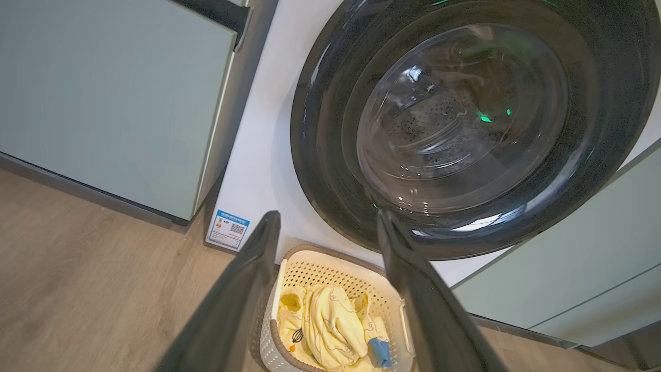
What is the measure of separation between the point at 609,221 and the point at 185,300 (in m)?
0.844

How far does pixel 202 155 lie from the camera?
0.420 m

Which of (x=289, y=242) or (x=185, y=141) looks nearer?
(x=185, y=141)

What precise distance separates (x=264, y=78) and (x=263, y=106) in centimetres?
3.8

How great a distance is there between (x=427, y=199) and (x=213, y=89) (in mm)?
396

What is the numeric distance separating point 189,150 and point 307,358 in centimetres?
42.8

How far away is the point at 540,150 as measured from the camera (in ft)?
1.281

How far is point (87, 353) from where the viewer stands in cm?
38.0

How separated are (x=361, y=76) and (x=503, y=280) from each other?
0.604 meters

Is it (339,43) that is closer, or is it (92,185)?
(339,43)

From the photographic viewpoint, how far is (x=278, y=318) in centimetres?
50.3

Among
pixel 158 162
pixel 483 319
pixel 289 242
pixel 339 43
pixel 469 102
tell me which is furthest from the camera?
pixel 483 319

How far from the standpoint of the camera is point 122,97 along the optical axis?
36.2cm

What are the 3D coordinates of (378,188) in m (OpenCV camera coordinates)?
(0.086, 0.013, 0.446)

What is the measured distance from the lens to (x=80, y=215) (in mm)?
520

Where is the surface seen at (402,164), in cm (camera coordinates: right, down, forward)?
(12.4, -3.0, 43.4)

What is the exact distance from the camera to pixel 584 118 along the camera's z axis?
1.077 ft

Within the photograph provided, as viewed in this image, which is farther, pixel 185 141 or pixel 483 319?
pixel 483 319

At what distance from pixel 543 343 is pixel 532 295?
45.7cm

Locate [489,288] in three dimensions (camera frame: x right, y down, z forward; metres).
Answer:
(0.401, 0.266, 0.625)

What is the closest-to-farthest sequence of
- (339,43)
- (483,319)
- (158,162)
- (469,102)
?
(339,43) → (469,102) → (158,162) → (483,319)

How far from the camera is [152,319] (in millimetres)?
449

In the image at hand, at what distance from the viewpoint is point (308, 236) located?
1.751ft
